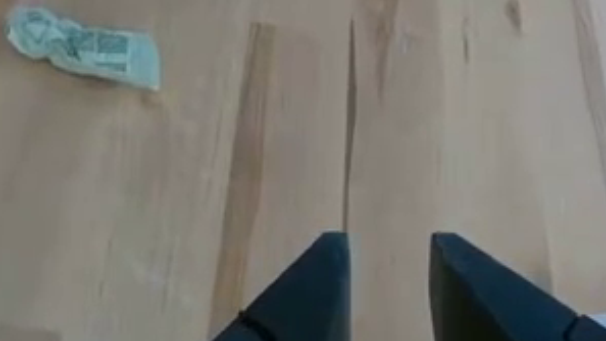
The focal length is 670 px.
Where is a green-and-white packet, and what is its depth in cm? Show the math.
Position in the image: (103, 54)
Edge pixels: (7, 29), (160, 65)
Span in the image = √((160 − 7)² + (65 − 29)²) = 157 px
Physical span ≈ 5.3 cm
Distance = focal length × physical span / span in the image = 670 × 5.3 / 157 = 22.6 cm
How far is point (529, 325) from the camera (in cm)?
7.4
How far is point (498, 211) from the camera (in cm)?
26.9
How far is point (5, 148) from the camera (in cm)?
22.0
